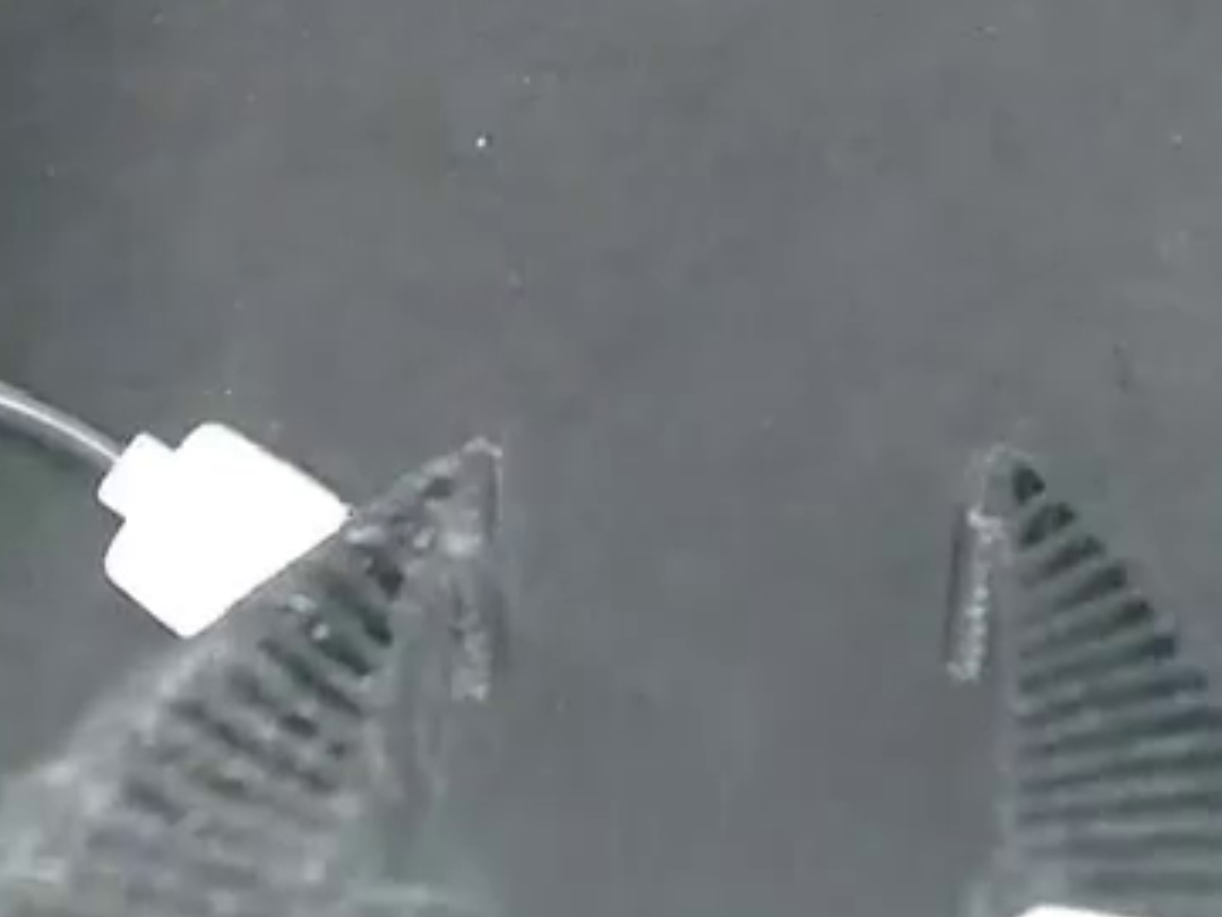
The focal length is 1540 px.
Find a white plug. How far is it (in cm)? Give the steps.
Position in the image: (215, 514)
Edges: (129, 593), (271, 451)
Apparent size = √((271 - 129)² + (593 - 451)²) = 201 px
Physical size ≈ 3.5 cm
Distance = focal length × physical size / apparent size = 1540 × 3.5 / 201 = 26.8 cm
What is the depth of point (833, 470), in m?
0.306
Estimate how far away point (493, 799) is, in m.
0.293
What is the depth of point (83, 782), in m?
0.087
